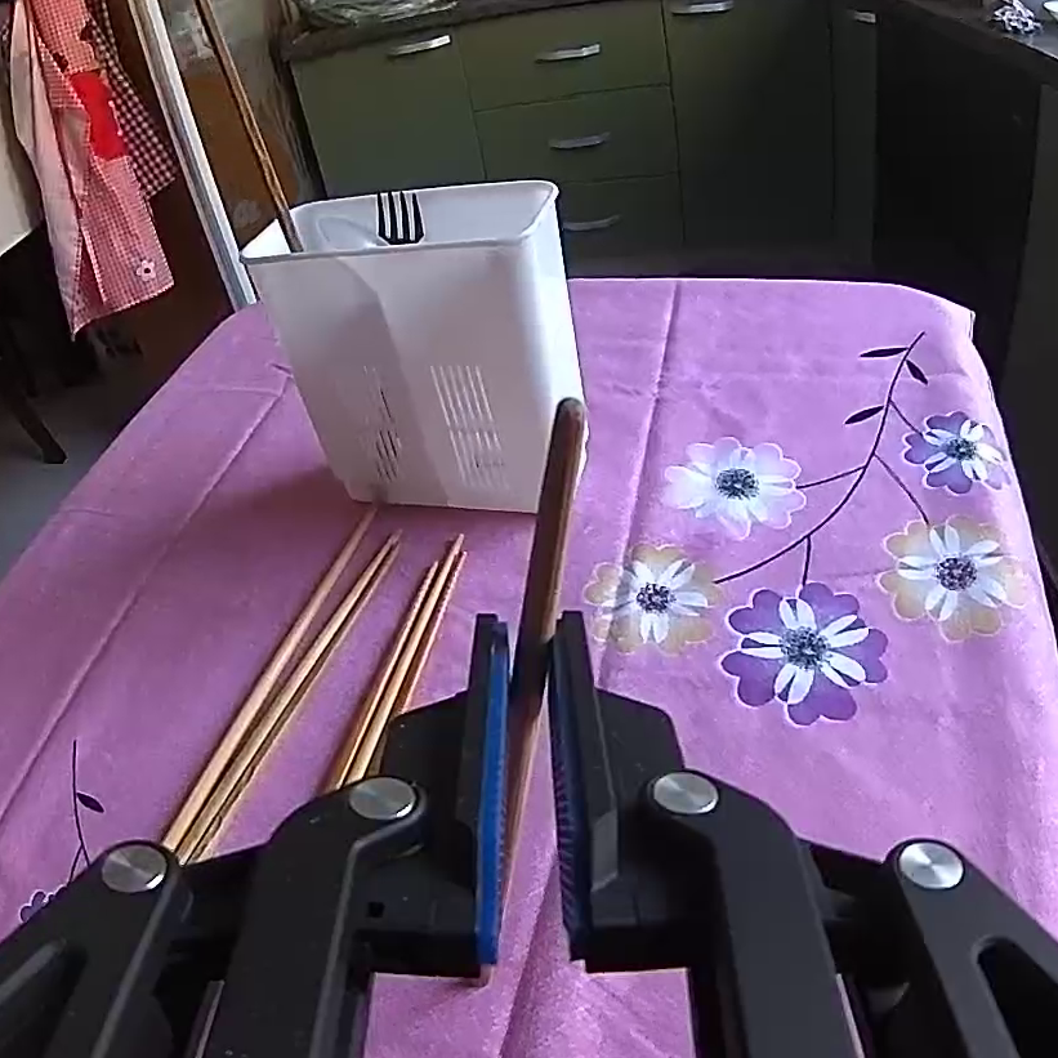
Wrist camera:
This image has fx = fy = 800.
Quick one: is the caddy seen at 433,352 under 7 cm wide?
no

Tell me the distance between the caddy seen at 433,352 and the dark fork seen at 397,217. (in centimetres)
~7.9 cm

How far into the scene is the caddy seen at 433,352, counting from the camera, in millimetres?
~352 mm

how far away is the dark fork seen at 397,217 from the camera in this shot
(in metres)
~0.377 m

